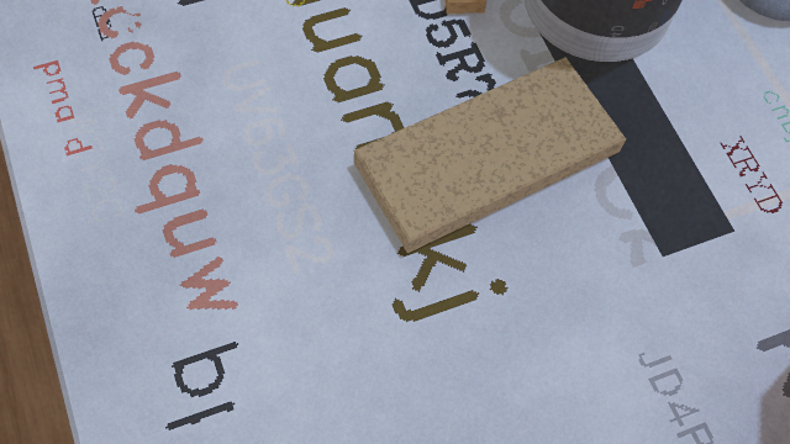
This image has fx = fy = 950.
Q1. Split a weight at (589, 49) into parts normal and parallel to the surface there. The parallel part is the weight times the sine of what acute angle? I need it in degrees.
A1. 90°

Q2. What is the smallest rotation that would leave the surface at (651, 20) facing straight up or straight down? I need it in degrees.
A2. 90°

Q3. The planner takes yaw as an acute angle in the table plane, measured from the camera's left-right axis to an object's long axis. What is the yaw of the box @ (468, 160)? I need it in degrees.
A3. 29°

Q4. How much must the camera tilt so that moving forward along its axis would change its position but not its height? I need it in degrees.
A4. 64°

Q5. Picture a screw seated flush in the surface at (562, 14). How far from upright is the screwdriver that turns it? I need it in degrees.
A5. 89°

